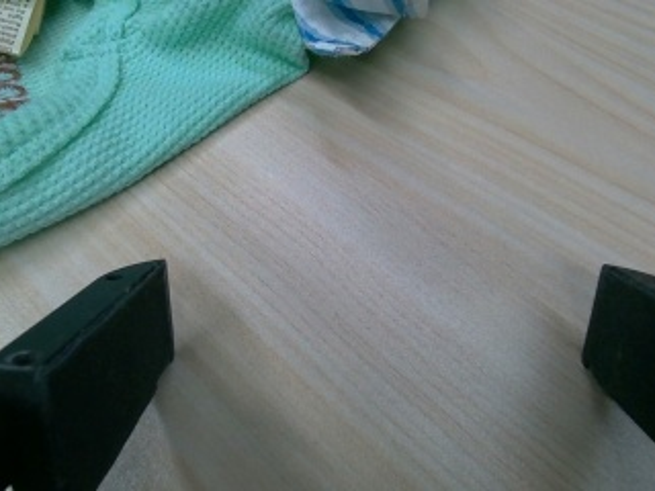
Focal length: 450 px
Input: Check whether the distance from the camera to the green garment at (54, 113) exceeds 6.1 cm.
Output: yes
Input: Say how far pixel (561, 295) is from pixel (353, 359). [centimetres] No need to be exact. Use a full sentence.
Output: The segment joining pixel (561, 295) and pixel (353, 359) has a length of 5 cm.
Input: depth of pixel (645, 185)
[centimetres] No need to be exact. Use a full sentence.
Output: The camera sees pixel (645, 185) at a depth of 12 cm.
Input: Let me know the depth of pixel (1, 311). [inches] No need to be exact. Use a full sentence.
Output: The z-distance from the camera to pixel (1, 311) is 4 in.
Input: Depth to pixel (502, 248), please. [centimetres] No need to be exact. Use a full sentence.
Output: Along the camera's viewing axis, pixel (502, 248) is 11 cm out.
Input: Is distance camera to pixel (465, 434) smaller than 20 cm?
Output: yes
